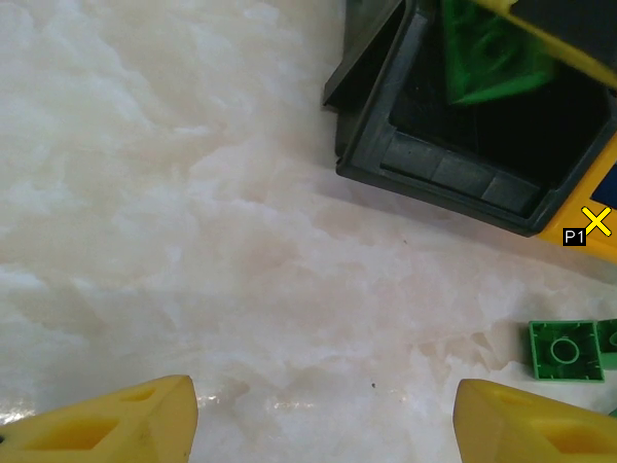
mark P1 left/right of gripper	Right
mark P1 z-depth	8.7 inches
